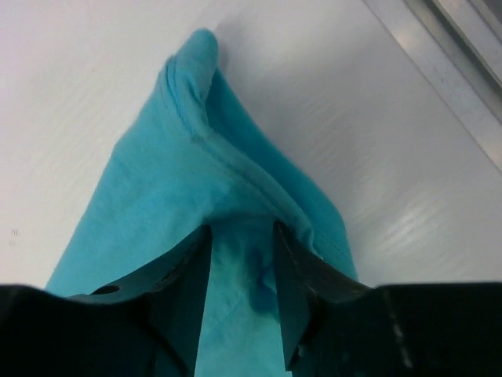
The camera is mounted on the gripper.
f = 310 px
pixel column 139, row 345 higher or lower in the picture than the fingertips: lower
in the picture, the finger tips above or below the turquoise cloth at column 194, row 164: below
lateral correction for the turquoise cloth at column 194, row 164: left
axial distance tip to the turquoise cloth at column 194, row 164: 0.017 m
